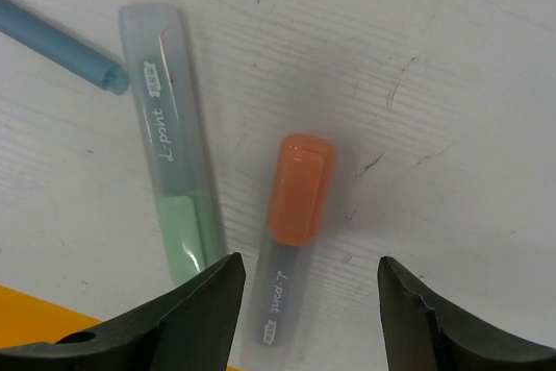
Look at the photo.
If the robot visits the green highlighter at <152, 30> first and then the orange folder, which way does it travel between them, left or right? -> left
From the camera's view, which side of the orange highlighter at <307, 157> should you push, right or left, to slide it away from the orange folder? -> left
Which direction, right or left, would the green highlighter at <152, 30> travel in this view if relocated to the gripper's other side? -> right
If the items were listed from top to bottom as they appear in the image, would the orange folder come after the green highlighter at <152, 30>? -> yes
